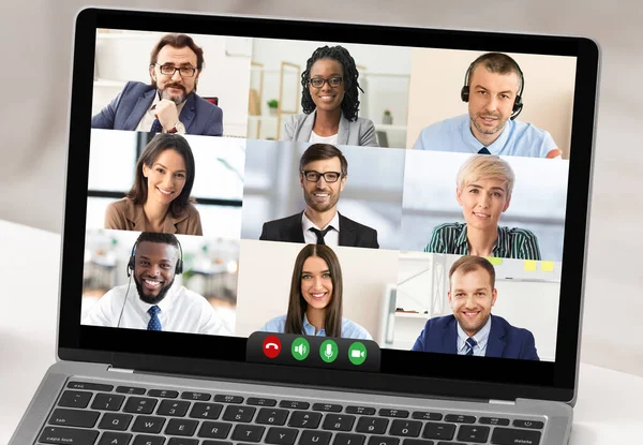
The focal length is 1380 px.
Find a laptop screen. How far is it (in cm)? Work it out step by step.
Location: (327, 198)
Endpoints: (70, 177), (584, 216)
Size in the image = √((584 − 70)² + (216 − 177)²) = 515 px
Real size ≈ 29.9 cm
Depth = focal length × real size / size in the image = 1380 × 29.9 / 515 = 80.1 cm
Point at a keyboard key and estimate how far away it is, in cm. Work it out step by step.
Location: (74, 417)
Endpoints: (49, 417), (98, 418)
Size in the image = √((98 − 49)² + (418 − 417)²) = 49 px
Real size ≈ 2.7 cm
Depth = focal length × real size / size in the image = 1380 × 2.7 / 49 = 76.0 cm
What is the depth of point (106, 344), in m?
0.816
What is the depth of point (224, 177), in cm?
80.6
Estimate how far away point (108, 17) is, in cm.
80.4
